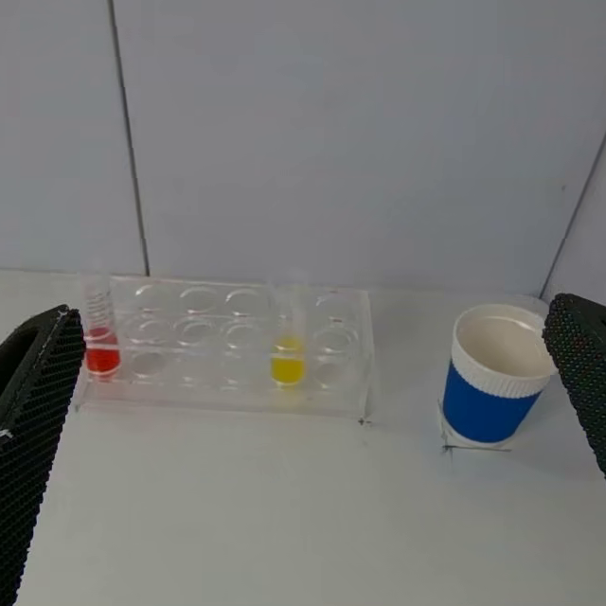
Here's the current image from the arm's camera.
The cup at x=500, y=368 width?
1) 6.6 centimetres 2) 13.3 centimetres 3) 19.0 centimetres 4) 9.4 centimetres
1
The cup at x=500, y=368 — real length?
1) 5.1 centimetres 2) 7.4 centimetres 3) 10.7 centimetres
3
